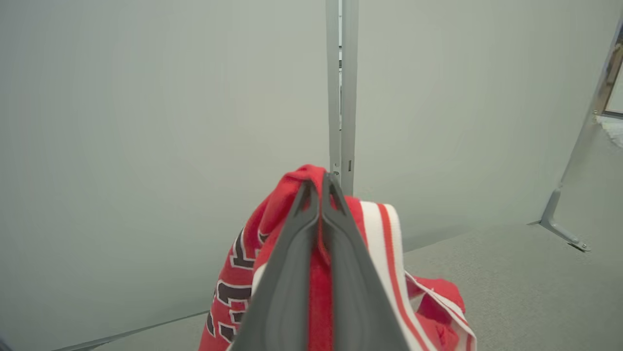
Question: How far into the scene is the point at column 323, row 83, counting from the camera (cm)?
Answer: 57.7 cm.

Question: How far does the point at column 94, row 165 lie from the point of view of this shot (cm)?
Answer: 50.4 cm.

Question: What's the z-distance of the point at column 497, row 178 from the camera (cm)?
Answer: 87.3 cm.

